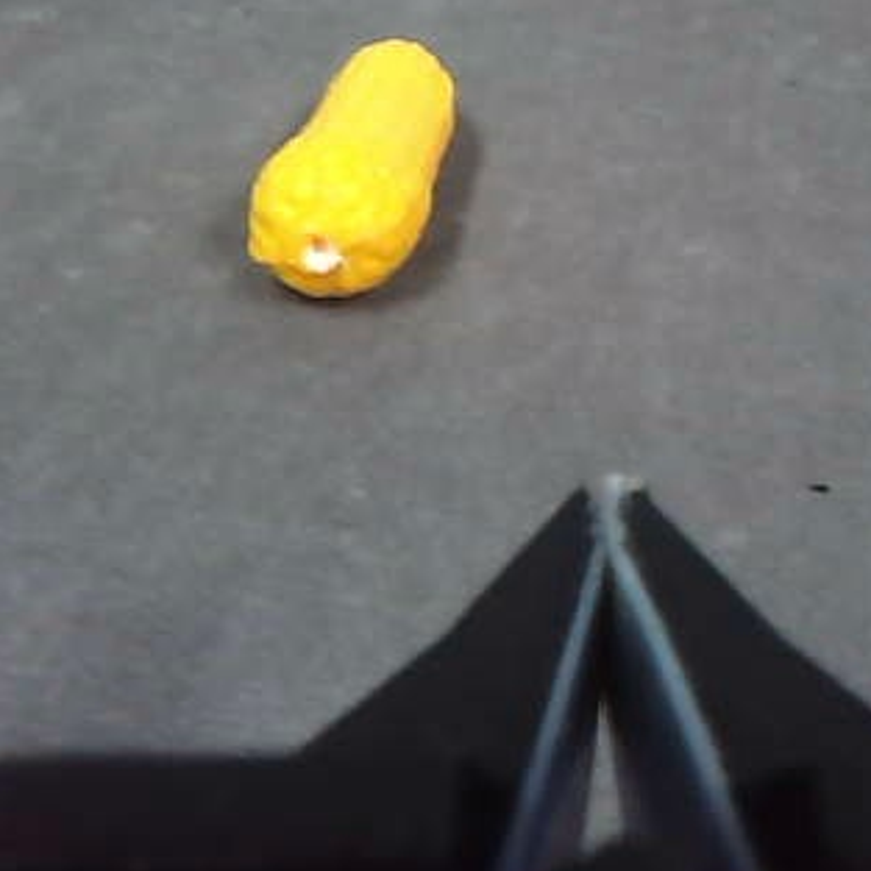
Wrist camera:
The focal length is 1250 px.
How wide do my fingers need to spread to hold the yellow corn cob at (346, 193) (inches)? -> 1.8
